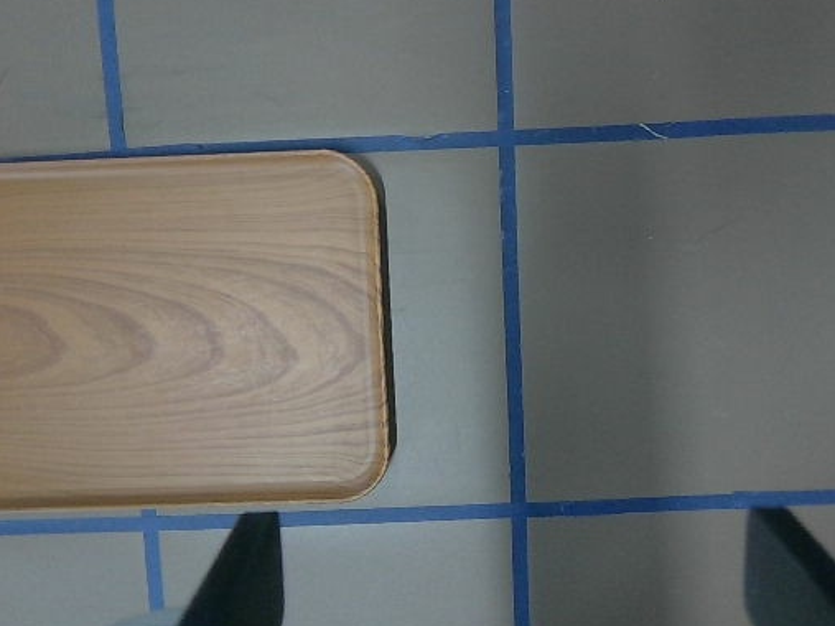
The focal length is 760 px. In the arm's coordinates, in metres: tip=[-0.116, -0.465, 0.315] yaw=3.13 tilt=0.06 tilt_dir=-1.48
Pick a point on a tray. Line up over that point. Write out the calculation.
Tray: at (150, 330)
Going straight down, the gripper lands at: (476, 318)
Gap right in the image ≈ -0.209 m
Gap up in the image ≈ -0.003 m
Image right, in the arm's axes = (cos(yaw), sin(yaw)) = (cos(3.13), sin(3.13)) = (-1.000, 0.012)
Image up, in the arm's axes = (-sin(yaw), cos(yaw)) = (-0.012, -1.000)
Move = gap right * image right + gap up * image up = -0.209 * (-1.000, 0.012) + (-0.003) * (-0.012, -1.000) = (0.209, 0.000) m
Target = tip + move = (-0.116, -0.465) + (0.209, 0.000) = (0.093, -0.465) m
Distance to move = sqrt(0.209^2 + 0.000^2) = 0.209 m
Lined up before the move (within 0.02 m)? 0.209 >= 0.02, so no
